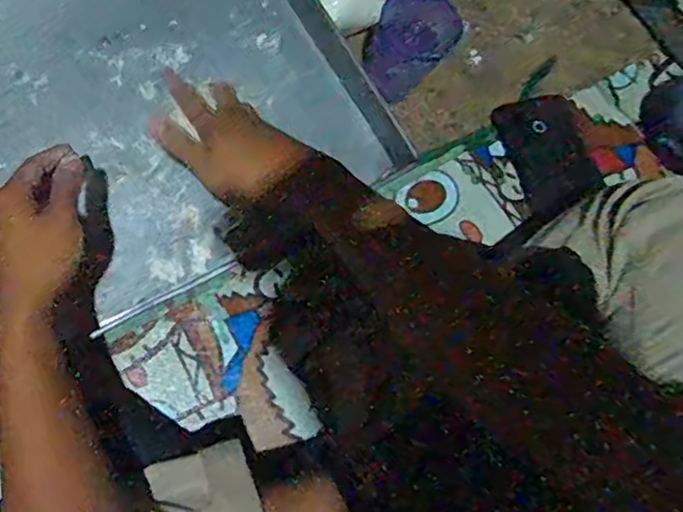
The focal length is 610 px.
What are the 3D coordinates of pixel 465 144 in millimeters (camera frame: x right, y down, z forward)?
(125, -117, 662)

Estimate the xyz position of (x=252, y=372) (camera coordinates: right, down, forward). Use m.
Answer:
(-0.082, 0.105, 0.562)

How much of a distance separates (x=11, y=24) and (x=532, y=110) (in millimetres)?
564

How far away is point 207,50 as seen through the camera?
0.619 meters

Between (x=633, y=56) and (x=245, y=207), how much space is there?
1.583 ft

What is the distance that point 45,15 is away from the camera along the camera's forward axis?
23.15 inches

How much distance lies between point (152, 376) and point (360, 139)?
1.024 ft

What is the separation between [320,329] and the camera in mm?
580

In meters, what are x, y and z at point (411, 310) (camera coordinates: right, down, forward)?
(0.057, 0.047, 0.568)

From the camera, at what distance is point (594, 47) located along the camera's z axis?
0.754 meters

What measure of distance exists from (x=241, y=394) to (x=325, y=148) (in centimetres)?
26.0

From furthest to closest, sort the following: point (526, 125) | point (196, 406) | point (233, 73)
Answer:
point (526, 125), point (233, 73), point (196, 406)

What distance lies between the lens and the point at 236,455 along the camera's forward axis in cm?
44.9

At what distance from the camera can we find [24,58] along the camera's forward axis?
571 millimetres

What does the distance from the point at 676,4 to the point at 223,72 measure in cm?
48.6

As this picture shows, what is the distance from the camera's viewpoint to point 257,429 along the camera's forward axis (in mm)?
550

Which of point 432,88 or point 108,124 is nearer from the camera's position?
point 108,124

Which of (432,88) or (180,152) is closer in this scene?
(180,152)

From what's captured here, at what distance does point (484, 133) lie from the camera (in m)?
0.672

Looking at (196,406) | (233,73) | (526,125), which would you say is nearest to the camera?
(196,406)

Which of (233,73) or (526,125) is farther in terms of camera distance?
(526,125)

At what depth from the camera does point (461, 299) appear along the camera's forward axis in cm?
54.8

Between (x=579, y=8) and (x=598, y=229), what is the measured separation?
1.101 feet
